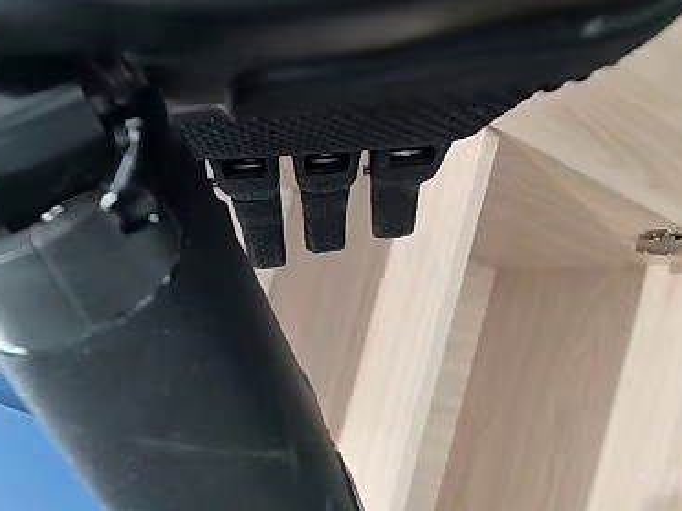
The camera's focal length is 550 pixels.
does point (187, 431) exceed 3 centimetres in distance from the camera
Write 1 for yes and 0 for no.
1

Is it the case that point (301, 489) is closer to the camera than point (24, 57)? Write 1 for yes and 0 for no.
0

Next, the distance between point (673, 445) and point (187, 431). I need it in cm.
Roughly 66.0 centimetres.

